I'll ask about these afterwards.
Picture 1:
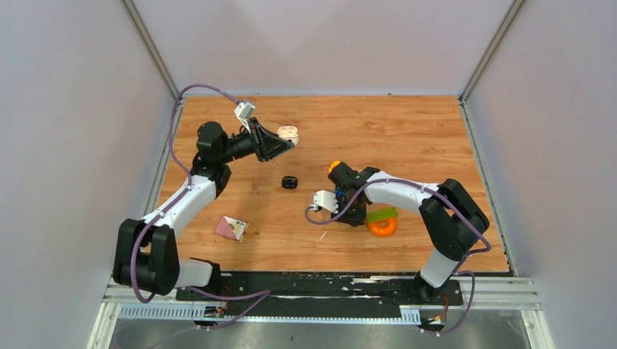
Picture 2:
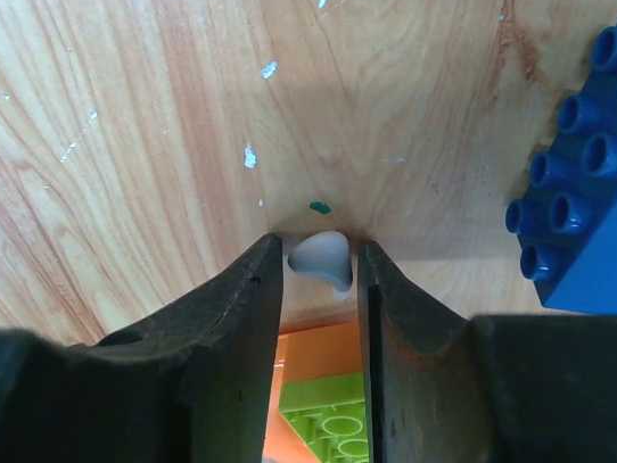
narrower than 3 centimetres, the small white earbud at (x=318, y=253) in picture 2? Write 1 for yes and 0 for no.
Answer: 1
